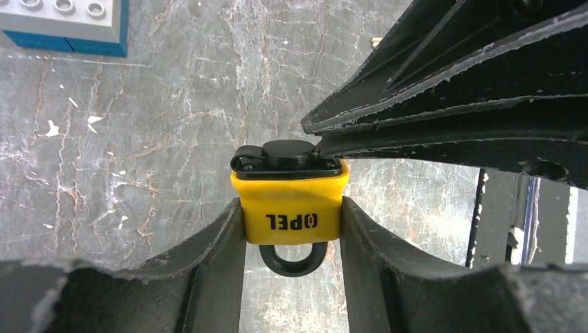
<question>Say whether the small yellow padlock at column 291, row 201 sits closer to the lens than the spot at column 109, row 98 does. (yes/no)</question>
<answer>yes</answer>
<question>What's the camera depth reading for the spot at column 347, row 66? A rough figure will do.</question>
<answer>around 273 mm</answer>
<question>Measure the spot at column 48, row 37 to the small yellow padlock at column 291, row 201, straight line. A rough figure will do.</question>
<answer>around 198 mm</answer>
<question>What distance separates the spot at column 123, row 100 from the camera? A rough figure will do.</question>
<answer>around 215 mm</answer>
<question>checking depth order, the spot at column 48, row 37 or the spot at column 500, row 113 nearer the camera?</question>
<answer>the spot at column 500, row 113</answer>
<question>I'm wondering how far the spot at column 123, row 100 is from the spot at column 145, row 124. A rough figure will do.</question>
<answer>around 23 mm</answer>
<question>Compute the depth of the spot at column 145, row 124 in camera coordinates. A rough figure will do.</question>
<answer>around 217 mm</answer>
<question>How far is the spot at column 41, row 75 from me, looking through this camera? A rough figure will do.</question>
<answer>around 203 mm</answer>
